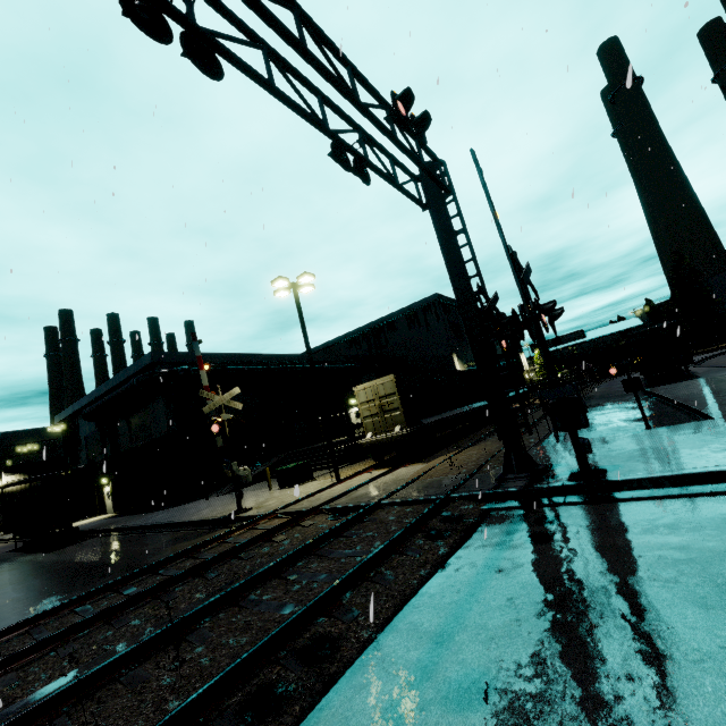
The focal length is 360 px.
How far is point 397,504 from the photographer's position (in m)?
9.63

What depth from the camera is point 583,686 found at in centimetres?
292

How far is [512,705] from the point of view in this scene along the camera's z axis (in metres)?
2.92

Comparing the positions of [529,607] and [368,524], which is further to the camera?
[368,524]

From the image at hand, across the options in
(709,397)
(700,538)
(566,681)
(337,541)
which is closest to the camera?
(566,681)

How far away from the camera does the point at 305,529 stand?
10000 mm

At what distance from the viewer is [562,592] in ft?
14.0

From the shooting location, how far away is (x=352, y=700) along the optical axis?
3404 millimetres

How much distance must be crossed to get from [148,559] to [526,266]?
13.9 metres

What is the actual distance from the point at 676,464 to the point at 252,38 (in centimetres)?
1073

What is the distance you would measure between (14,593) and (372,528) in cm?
1216

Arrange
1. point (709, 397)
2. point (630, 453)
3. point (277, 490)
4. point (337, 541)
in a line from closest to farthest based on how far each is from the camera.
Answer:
point (337, 541) < point (630, 453) < point (709, 397) < point (277, 490)

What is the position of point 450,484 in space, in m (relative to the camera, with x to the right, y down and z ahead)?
(2.43, 3.38, 10.05)

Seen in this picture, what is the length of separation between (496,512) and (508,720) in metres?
5.18

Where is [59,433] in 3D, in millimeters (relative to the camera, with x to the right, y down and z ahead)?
(-53056, 12396, 63469)

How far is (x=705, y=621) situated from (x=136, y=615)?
8.33 meters

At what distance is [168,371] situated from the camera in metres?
25.5

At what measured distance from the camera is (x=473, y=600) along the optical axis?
15.0 ft

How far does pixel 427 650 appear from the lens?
3.84m

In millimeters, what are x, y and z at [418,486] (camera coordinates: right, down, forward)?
(1667, 3730, 11000)

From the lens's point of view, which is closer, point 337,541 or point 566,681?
point 566,681

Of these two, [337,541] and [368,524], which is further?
[368,524]

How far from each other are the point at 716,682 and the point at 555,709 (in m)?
1.18
